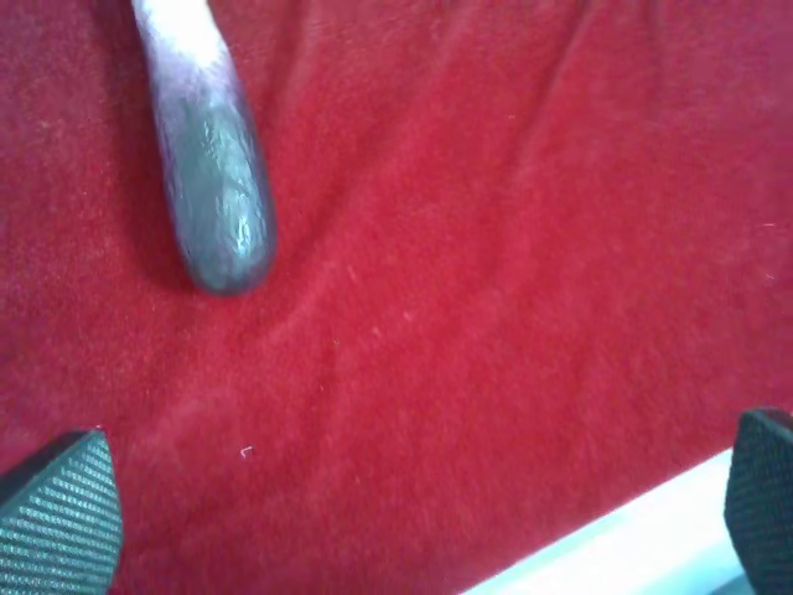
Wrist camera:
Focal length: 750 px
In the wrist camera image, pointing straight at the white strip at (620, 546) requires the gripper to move down.
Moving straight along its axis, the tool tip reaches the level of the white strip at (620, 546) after 20.4 cm.
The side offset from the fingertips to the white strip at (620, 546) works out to 11.0 cm right.
